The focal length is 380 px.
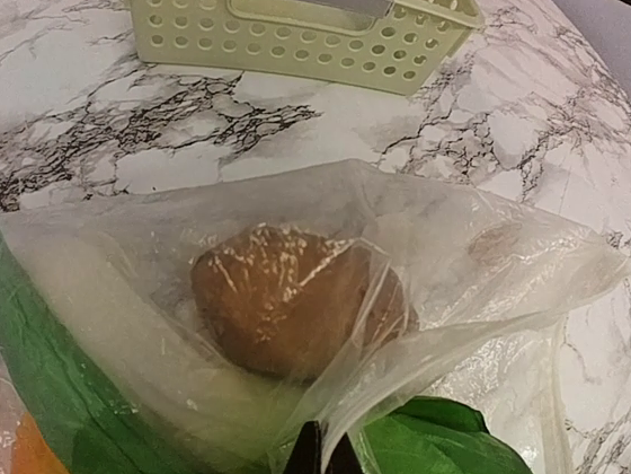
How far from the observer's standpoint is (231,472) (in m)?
0.14

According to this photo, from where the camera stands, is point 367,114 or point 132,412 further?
point 367,114

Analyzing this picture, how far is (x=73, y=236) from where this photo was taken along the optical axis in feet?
0.53

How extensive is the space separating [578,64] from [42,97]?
0.59m

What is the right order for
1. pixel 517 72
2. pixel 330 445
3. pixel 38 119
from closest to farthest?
pixel 330 445
pixel 38 119
pixel 517 72

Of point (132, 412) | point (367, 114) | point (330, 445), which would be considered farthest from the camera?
point (367, 114)

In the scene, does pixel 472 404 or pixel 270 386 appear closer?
pixel 270 386

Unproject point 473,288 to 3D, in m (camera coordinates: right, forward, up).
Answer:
(0.089, 0.200, -0.029)

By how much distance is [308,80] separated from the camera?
239 millimetres

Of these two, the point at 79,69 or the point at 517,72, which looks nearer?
the point at 79,69

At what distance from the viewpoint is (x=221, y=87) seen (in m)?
0.22

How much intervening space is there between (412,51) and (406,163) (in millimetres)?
72

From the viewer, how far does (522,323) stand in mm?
209

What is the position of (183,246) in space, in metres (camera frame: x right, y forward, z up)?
(-0.062, 0.171, -0.004)

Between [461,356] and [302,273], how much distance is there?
102 mm

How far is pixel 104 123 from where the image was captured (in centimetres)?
18.9

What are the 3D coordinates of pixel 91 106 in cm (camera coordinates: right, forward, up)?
(-13.3, 19.1, 7.8)

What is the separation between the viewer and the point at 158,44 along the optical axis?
0.20 meters

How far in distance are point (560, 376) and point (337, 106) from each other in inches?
9.20

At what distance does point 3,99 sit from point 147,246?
0.500 feet

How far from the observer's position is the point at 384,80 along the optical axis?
0.786 feet

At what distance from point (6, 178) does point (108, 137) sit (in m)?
0.07

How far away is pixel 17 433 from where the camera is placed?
0.12 metres
